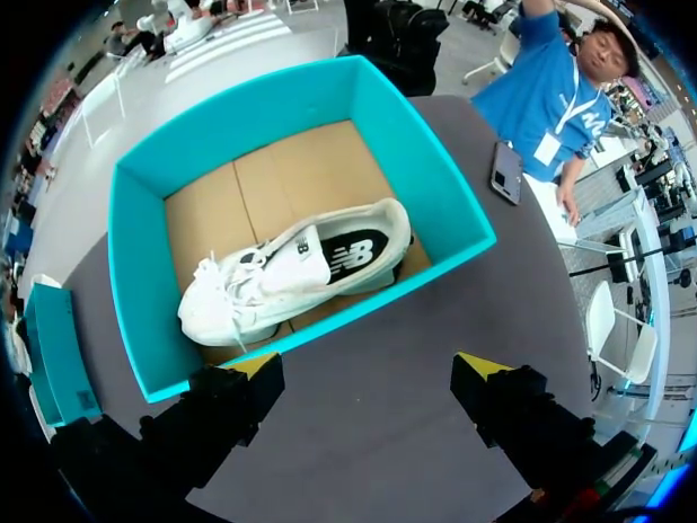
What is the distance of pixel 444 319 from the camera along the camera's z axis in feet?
1.02

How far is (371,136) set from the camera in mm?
326

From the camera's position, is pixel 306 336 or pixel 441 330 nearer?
pixel 306 336

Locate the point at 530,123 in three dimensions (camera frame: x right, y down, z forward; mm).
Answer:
(530, -427, 462)

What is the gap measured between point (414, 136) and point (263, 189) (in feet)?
0.73

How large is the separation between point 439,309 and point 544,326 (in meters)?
0.24

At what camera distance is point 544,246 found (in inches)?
13.89

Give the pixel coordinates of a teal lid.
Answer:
[52,353]

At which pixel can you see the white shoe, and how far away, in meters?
[291,271], 0.205 meters

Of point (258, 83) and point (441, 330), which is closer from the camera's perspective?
point (258, 83)

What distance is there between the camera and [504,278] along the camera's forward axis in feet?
1.08

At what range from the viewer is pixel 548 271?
0.34m

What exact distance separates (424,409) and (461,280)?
20.1 cm

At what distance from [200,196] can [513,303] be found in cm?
54.1

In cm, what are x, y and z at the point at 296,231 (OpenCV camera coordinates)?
(-4.8, -2.7, 21.4)

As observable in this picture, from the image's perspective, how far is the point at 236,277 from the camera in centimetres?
22.0

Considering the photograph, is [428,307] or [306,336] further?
[428,307]

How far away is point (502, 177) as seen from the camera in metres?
0.36

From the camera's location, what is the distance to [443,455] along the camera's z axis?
0.857 feet
